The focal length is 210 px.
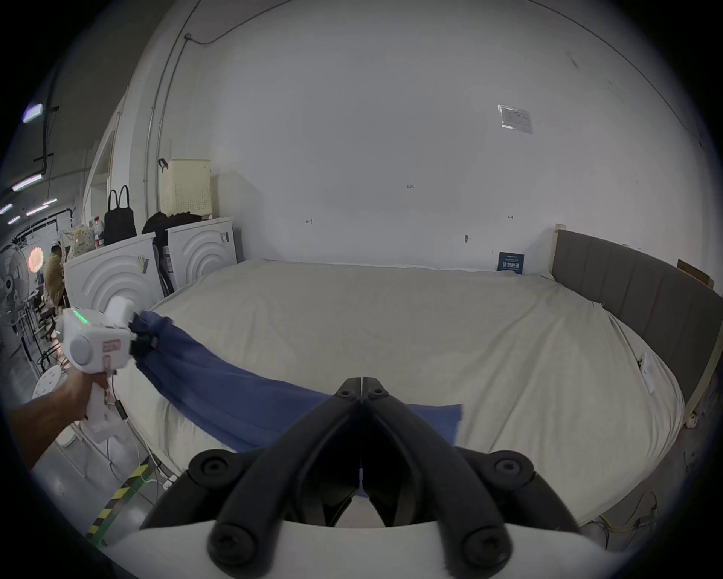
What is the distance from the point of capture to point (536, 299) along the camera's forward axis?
0.670 metres

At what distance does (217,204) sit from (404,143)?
154.9cm

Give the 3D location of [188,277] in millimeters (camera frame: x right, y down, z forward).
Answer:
(-1032, -73, 1001)

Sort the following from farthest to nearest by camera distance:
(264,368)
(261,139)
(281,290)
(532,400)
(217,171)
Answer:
(217,171) → (261,139) → (281,290) → (264,368) → (532,400)

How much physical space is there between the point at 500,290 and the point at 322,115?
1418mm

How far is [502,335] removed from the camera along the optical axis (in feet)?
1.602

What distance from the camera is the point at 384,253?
1.271 m

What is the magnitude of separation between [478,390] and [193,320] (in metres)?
0.841

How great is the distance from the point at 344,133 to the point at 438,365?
131.2cm

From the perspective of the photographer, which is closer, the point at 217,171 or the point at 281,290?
the point at 281,290

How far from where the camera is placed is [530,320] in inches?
21.09

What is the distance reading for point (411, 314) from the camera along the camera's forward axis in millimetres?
633

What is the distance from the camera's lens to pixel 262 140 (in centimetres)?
118.8

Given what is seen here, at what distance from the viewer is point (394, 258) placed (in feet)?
4.152

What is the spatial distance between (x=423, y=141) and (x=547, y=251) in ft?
3.319

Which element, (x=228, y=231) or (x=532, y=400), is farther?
(x=228, y=231)

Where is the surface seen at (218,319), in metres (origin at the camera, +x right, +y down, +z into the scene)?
(-0.470, 0.096, 0.600)

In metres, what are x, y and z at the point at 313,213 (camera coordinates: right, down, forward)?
(-0.313, -0.488, 1.298)

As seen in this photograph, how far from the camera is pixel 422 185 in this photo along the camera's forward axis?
42.78 inches

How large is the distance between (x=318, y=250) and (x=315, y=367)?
105.4cm

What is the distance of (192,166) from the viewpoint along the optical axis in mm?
1050

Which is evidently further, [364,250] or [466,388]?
[364,250]

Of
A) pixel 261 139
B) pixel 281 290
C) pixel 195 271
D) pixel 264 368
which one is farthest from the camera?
pixel 261 139
